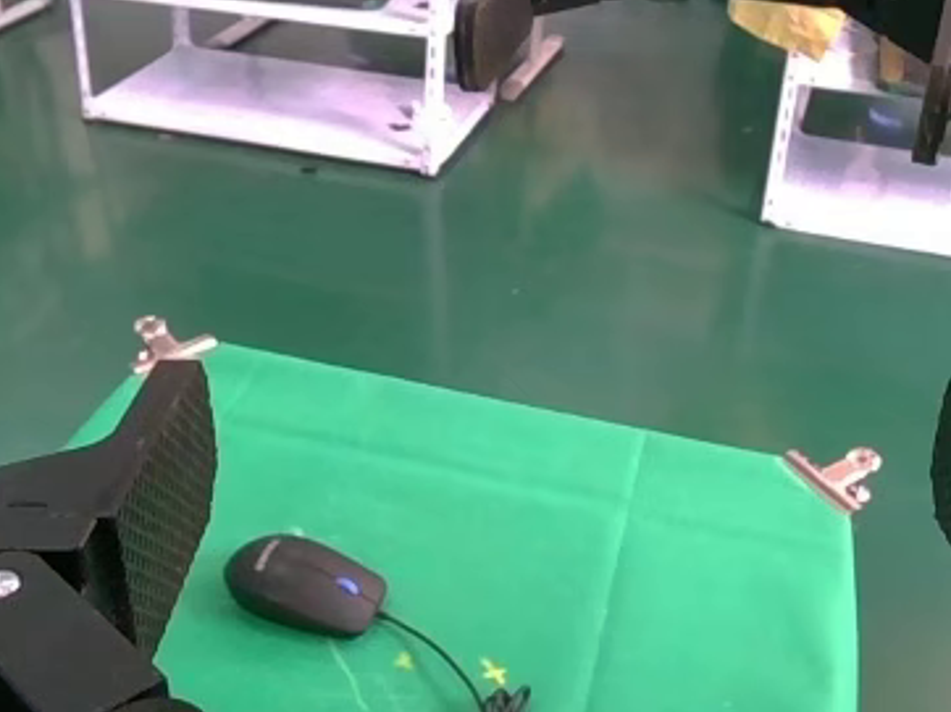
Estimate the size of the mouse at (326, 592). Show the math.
True size ≈ 10.0 cm
Edge pixels: (231, 560), (380, 610)
Apparent size = √((380 − 231)² + (610 − 560)²) = 157 px
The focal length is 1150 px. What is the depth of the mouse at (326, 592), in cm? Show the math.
Distance from the camera = focal length × true size / apparent size = 1150 × 10.0 / 157 = 73.2 cm
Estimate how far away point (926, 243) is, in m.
2.421
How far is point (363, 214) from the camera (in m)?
2.473
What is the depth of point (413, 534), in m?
0.801
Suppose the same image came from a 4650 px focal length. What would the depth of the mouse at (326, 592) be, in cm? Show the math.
Distance from the camera = focal length × true size / apparent size = 4650 × 10.0 / 157 = 296.2 cm
